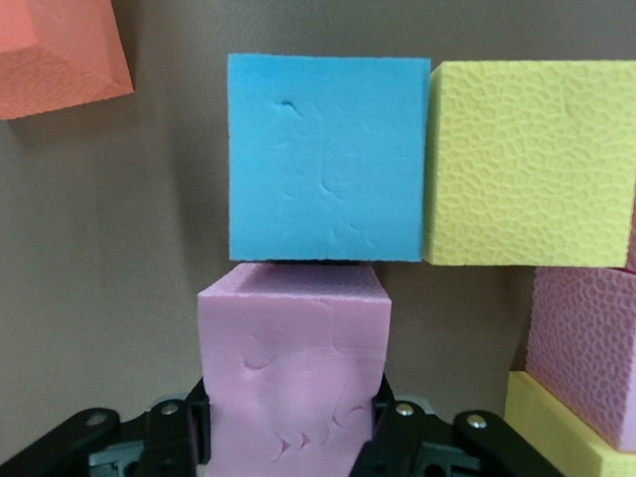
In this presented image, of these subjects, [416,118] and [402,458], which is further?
[416,118]

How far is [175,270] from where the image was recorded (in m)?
0.177

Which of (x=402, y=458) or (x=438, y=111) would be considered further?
(x=438, y=111)

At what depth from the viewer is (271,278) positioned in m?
0.137

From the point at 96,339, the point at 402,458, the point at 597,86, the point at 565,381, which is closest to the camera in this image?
the point at 402,458

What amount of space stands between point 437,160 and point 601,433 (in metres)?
0.114

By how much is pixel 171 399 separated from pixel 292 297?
49mm

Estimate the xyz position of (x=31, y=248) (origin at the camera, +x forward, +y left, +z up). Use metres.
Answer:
(0.175, 0.133, -0.003)

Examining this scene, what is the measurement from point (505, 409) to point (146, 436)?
166 mm

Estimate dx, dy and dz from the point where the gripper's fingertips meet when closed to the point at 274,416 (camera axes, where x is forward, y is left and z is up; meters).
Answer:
(-0.043, 0.004, 0.007)

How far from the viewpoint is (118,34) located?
16.2cm

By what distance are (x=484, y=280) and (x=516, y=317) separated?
0.024 metres

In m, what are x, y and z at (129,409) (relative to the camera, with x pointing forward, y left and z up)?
(0.187, 0.094, -0.082)

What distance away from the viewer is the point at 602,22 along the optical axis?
16.3 cm

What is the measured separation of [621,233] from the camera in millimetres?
113

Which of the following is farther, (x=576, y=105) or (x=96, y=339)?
(x=96, y=339)

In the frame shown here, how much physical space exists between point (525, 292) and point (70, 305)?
8.42 inches

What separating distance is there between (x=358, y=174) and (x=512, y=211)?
0.046m

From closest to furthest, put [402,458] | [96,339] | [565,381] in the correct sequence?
[402,458] → [565,381] → [96,339]

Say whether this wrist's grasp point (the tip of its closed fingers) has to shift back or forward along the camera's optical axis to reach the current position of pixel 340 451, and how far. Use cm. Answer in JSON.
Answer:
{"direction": "back", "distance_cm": 4.1}

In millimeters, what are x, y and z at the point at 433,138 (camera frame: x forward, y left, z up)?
(112, -33, 30)

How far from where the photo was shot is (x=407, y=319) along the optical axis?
0.595ft

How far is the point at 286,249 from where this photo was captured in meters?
0.115

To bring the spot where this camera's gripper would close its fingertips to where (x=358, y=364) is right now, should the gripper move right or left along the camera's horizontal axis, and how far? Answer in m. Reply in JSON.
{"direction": "right", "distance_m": 0.022}

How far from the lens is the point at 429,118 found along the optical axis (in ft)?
0.372

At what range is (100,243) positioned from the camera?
0.575ft

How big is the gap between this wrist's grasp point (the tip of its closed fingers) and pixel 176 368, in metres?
0.062
